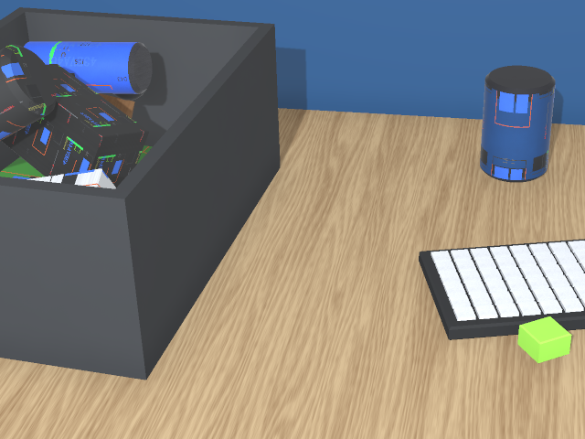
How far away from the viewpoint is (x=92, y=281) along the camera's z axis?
855 mm

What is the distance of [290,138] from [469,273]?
1.230 feet

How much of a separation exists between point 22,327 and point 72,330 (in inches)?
1.85

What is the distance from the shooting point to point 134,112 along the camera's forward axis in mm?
1227

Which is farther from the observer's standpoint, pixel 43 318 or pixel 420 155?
pixel 420 155

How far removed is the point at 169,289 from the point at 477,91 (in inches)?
21.69

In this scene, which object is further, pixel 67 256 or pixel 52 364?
pixel 52 364

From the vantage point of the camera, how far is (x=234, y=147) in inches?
41.48

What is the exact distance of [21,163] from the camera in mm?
1119

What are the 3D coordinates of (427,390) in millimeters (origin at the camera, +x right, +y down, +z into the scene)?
(109, 138, 869)

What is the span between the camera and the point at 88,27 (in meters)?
1.190

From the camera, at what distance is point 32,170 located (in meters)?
1.103

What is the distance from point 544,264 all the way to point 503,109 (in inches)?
8.25

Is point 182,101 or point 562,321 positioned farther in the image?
point 182,101

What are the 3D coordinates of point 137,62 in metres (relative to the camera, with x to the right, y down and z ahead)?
(-0.158, -0.160, 1.100)

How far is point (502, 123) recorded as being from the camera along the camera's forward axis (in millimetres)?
1145

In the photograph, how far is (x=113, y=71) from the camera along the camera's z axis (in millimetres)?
1096
